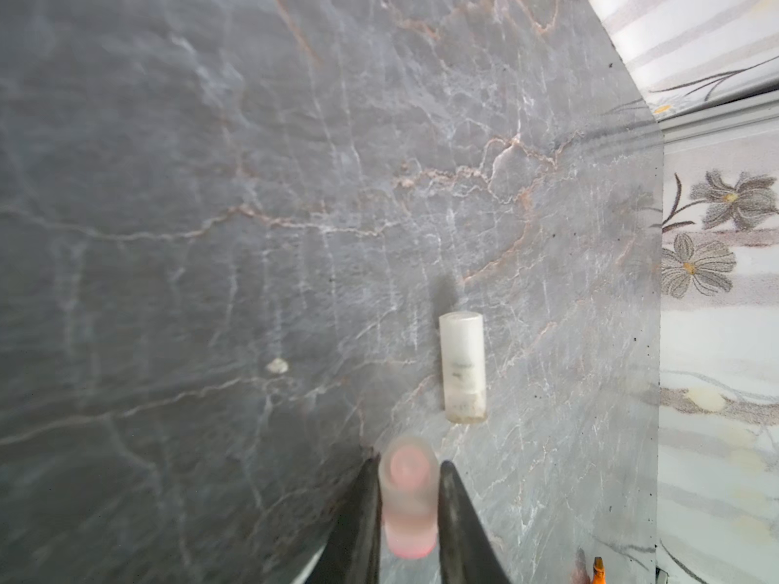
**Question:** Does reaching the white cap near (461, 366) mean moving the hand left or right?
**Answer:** right

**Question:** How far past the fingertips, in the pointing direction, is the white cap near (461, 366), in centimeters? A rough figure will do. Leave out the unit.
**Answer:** 3

